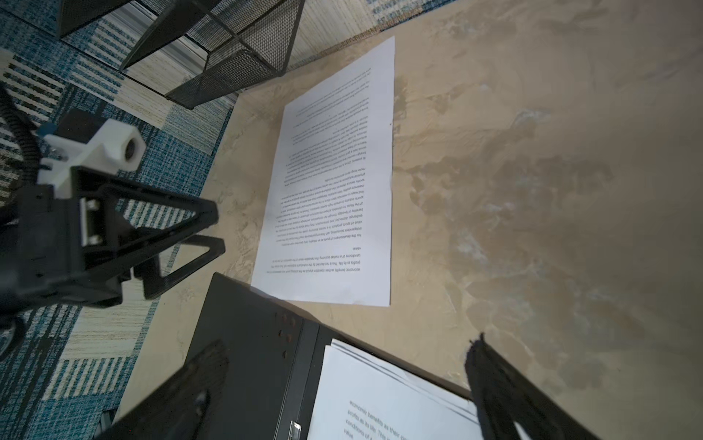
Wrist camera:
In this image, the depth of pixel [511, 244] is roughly 168 millimeters.
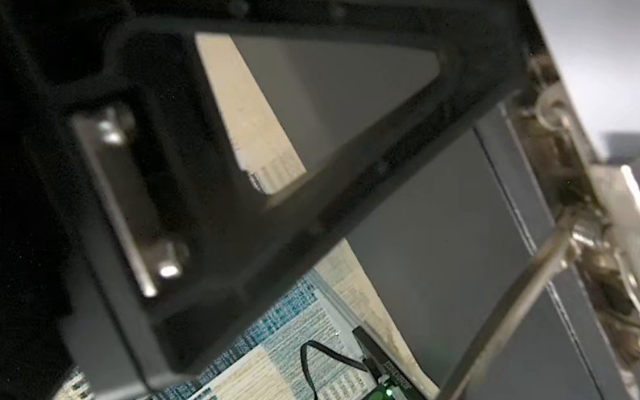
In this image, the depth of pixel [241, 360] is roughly 811 millimeters.
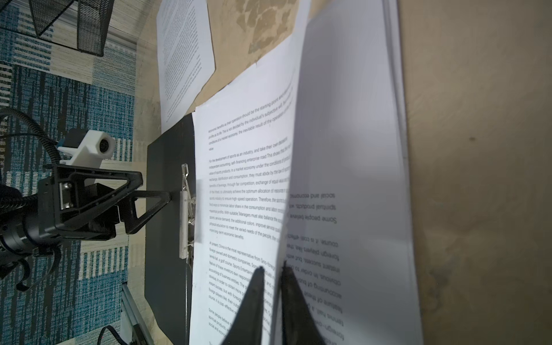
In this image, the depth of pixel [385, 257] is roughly 94 millimeters.
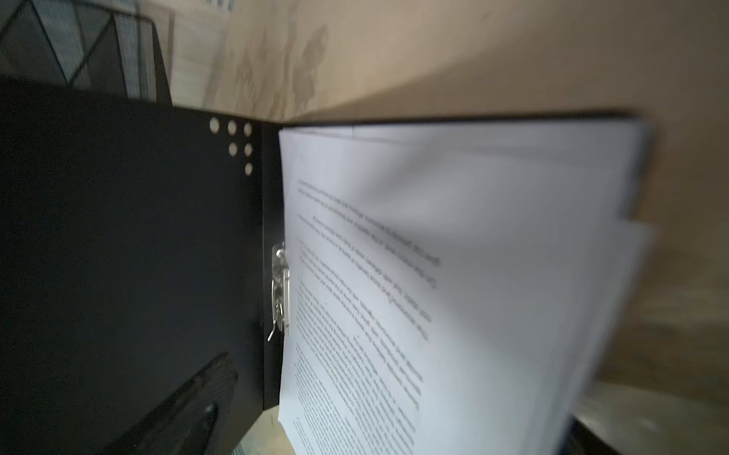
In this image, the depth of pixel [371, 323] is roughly 145 millimeters.
